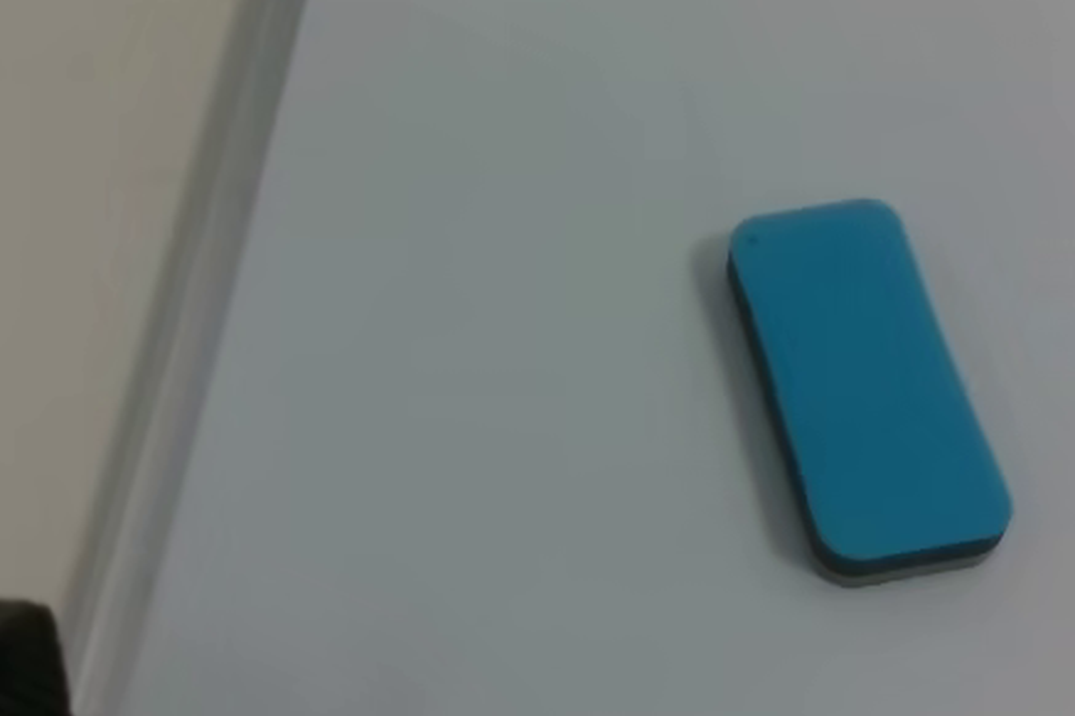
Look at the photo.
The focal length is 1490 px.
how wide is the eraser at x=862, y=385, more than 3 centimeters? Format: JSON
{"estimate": true}
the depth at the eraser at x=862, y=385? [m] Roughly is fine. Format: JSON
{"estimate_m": 0.40}
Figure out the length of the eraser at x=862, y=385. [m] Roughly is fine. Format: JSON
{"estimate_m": 0.11}
